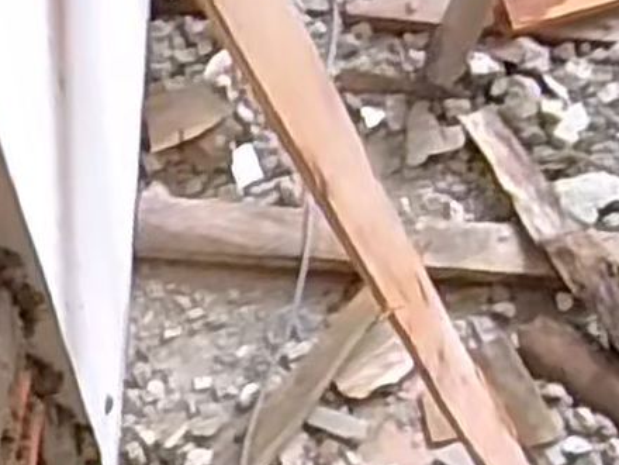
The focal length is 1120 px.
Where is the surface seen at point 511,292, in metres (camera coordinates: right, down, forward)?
(0.225, 0.066, 1.265)

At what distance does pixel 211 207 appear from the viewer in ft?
4.027

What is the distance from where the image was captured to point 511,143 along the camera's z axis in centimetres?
129.9

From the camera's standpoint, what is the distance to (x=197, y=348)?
3.950 ft

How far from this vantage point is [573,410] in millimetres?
1213

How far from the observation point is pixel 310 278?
1233 mm

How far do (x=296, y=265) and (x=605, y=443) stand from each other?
0.375 metres

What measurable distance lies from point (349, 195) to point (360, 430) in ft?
2.023

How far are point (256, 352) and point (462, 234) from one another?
0.258 metres

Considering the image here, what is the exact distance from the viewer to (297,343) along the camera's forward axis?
1.208 meters

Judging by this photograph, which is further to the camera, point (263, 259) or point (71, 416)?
point (263, 259)

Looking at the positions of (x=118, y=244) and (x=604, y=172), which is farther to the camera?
(x=604, y=172)

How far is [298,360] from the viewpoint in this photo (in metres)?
1.191

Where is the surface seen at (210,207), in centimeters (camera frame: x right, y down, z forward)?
(-10.9, -2.7, 122.7)

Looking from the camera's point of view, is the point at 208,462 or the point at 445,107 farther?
the point at 445,107

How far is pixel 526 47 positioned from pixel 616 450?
46.8 centimetres

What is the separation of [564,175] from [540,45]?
6.52 inches

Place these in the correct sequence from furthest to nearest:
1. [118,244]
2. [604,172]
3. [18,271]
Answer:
1. [604,172]
2. [118,244]
3. [18,271]

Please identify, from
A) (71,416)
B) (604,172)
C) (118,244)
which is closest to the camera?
(71,416)

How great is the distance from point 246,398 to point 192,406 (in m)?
0.058

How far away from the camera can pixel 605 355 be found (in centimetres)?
121.7

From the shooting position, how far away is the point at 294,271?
122.0cm

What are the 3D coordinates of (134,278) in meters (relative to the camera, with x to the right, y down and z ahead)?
(-0.192, 0.050, 1.220)
